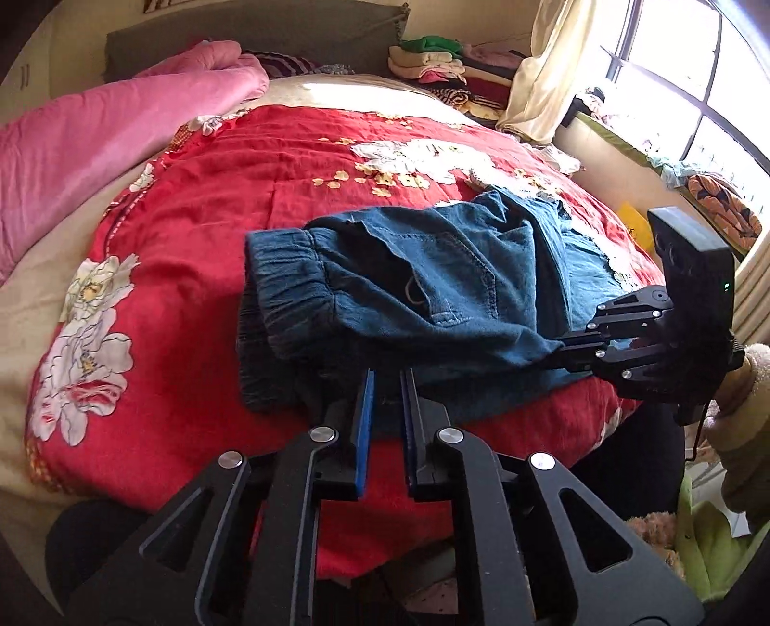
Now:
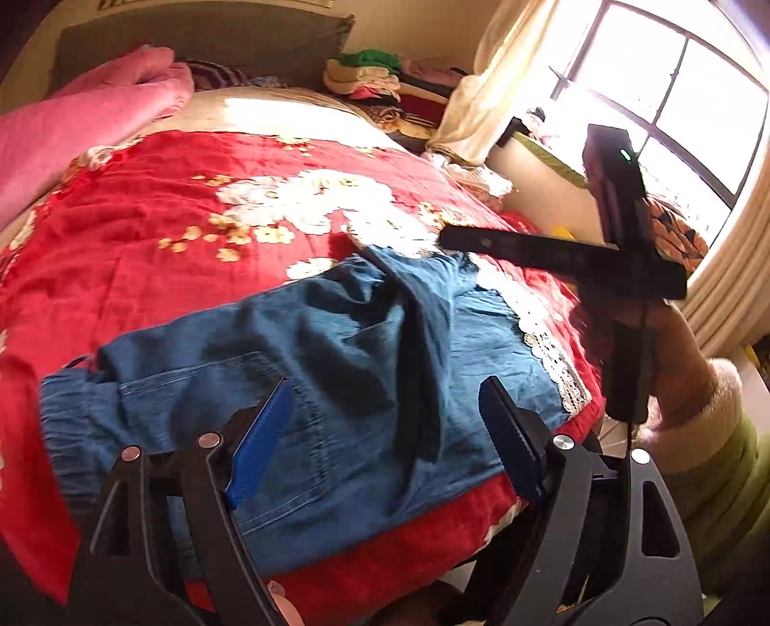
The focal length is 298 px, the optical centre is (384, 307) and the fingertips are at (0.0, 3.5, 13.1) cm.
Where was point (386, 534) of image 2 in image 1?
[542, 398]
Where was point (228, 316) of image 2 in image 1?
[415, 213]
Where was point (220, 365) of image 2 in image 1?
[420, 237]
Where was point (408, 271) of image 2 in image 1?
[527, 204]
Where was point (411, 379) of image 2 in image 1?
[543, 280]
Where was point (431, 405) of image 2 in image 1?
[561, 298]
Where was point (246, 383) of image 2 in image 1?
[440, 252]
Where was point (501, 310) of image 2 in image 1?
[595, 250]
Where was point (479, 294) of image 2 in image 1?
[577, 237]
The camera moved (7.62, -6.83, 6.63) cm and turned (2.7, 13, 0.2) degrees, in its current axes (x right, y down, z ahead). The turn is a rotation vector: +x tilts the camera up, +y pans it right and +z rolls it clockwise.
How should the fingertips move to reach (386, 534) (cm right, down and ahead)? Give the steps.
Match in image 1: (542, 398)
Lens distortion: too large to triangulate
Estimated depth ≈ 15.5 cm
Right of the camera ≈ 0.1 cm
Down from the camera ≈ 15.1 cm
Offset = (right, down, depth) − fingertips = (0.1, 15.1, 15.5) − (0.0, 3.5, 13.1) = (0.1, 11.6, 2.4) cm
Would closing now pinch that exact spot? no
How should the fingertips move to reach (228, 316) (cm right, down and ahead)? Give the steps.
Match in image 1: (415, 213)
Lens distortion: too large to triangulate
Estimated depth ≈ 18.9 cm
Right of the camera ≈ -10.9 cm
Down from the camera ≈ 0.6 cm
Offset = (right, down, depth) − fingertips = (-10.9, 0.6, 18.9) − (0.0, 3.5, 13.1) = (-10.9, -2.9, 5.8) cm
Would closing now pinch that exact spot? no
